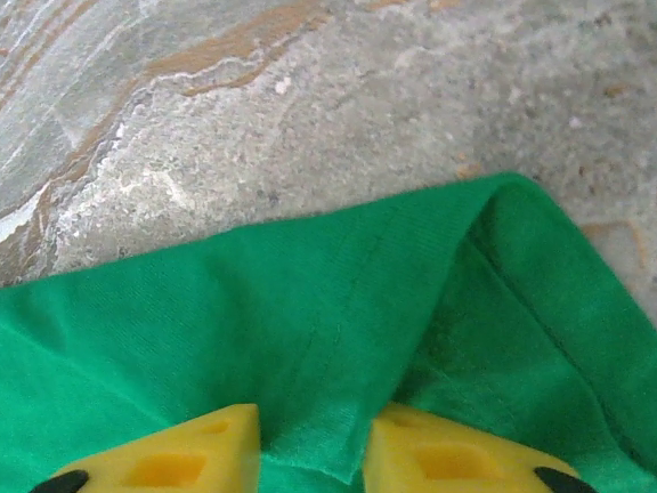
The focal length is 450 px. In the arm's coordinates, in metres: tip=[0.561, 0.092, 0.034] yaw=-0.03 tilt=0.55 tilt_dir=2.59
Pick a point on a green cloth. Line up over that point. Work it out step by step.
Green cloth: at (457, 301)
Spot straight below the gripper: (311, 422)
Gap right in the image ~ 0.027 m
Gap up in the image ~ 0.028 m
Image right, in the arm's axes = (cos(yaw), sin(yaw)) = (cos(-0.03), sin(-0.03)) = (1.000, -0.030)
Image up, in the arm's axes = (-sin(yaw), cos(yaw)) = (0.030, 1.000)
Move = gap right * image right + gap up * image up = 0.027 * (1.000, -0.030) + 0.028 * (0.030, 1.000) = (0.028, 0.027) m
Goal = tip + move = (0.561, 0.092) + (0.028, 0.027) = (0.589, 0.119) m
Distance to move = sqrt(0.028**2 + 0.027**2) = 0.039 m
Lined up already (within 0.02 m)? 0.039 >= 0.02, so no
